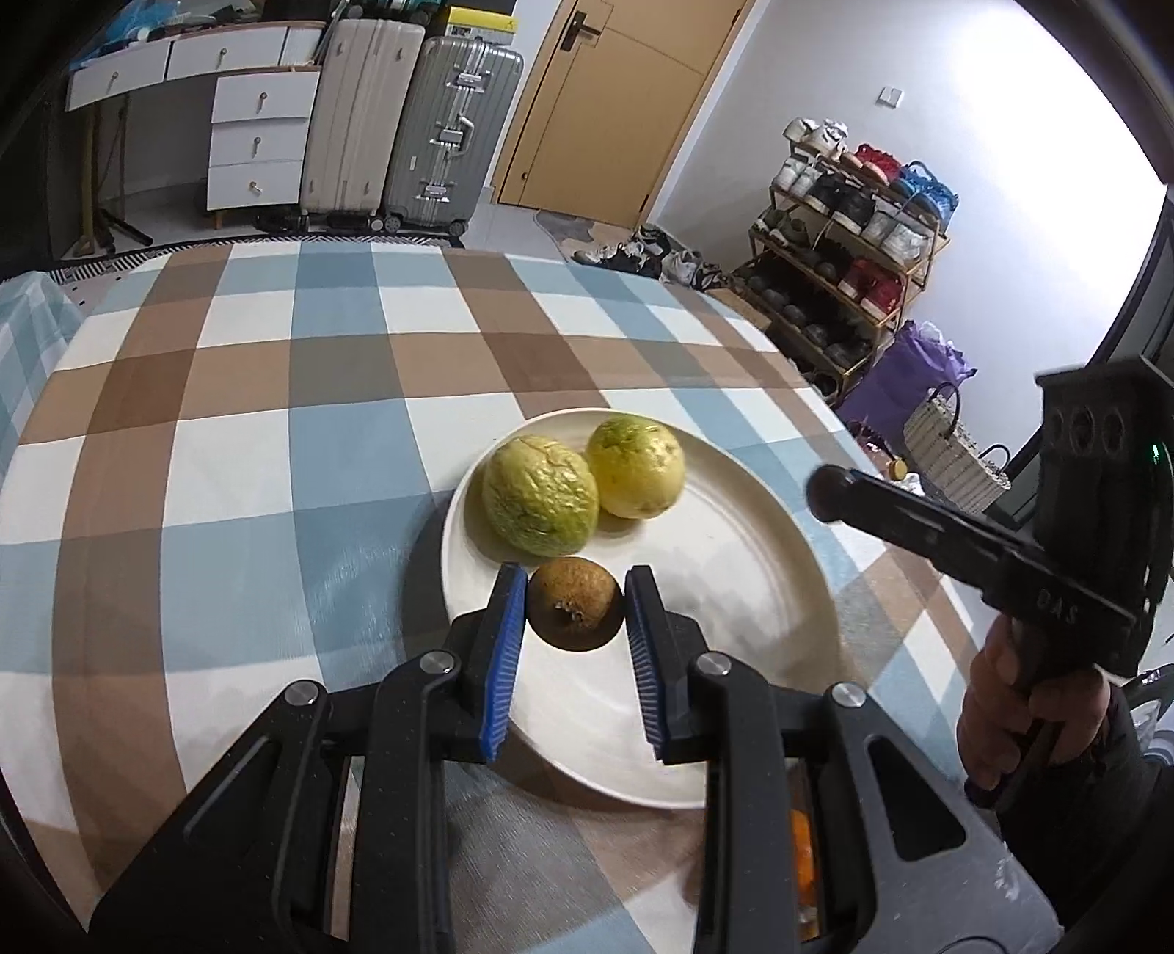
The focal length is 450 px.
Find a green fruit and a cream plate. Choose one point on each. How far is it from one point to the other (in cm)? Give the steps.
Green fruit: pixel (540, 494), depth: about 19.0 cm
Cream plate: pixel (731, 561), depth: about 26.8 cm
Gap in the image plane: about 12.3 cm
Depth gap = 26.8 - 19.0 = 7.8 cm
Total distance = sqrt(gap in the image plane^2 + depth gap^2) = sqrt(12.3^2 + 7.8^2) = 14.6 cm
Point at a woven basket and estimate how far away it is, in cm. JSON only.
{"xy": [943, 452], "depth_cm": 94.4}
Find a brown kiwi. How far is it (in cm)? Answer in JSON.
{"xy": [572, 597], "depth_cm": 11.5}
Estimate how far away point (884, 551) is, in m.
0.355
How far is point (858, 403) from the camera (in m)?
1.479
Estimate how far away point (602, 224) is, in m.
2.578
